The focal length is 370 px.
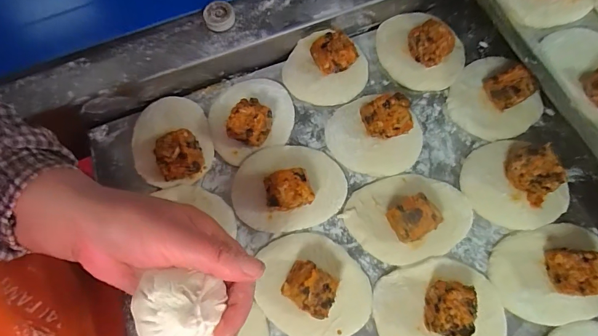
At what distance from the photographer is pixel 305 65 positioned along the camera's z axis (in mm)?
391

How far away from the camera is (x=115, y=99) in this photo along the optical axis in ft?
1.21

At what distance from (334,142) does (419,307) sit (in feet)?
0.55

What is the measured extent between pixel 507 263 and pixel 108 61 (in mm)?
424

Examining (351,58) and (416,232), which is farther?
(351,58)

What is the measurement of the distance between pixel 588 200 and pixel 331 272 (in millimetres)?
253

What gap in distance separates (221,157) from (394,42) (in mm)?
228

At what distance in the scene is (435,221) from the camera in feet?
1.04

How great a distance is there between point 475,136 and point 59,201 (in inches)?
14.03

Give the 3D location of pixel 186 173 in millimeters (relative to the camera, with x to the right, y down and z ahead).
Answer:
(-106, 5, 344)

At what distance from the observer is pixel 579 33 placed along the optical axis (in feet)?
1.18

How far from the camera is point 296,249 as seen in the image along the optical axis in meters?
0.33

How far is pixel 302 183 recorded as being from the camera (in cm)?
32.0

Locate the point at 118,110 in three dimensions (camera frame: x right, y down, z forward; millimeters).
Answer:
(-188, -60, 381)

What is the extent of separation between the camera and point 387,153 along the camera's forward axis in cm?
35.5

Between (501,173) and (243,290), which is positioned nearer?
(243,290)

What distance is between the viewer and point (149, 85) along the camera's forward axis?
0.37 meters

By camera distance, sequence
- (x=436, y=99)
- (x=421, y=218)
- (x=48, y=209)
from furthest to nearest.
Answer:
(x=436, y=99) > (x=421, y=218) > (x=48, y=209)

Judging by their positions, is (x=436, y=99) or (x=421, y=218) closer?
(x=421, y=218)

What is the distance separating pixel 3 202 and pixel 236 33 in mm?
250

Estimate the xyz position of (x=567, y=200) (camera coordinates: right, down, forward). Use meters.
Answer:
(0.252, 0.031, 0.343)

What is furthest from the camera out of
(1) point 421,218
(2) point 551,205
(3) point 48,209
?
(2) point 551,205

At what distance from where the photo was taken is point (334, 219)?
34.4 cm
